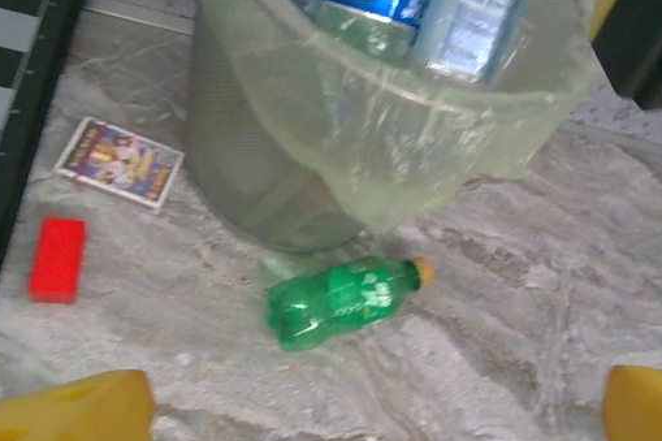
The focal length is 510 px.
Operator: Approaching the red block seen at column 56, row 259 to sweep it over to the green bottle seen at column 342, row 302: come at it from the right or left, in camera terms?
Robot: left
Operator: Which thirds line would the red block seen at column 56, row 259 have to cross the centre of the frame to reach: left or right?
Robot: right
